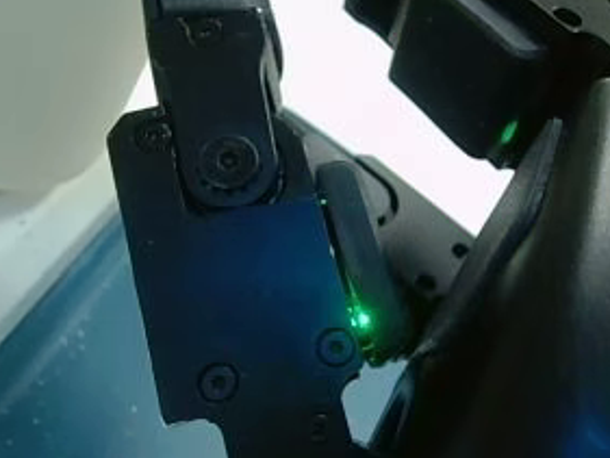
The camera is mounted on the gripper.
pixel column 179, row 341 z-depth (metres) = 0.077
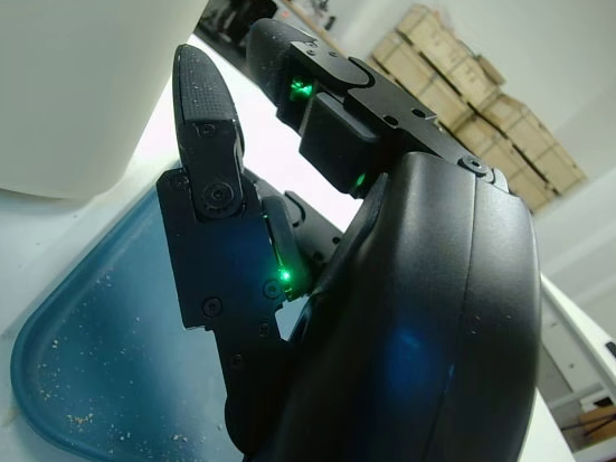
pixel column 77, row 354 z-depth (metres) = 0.134
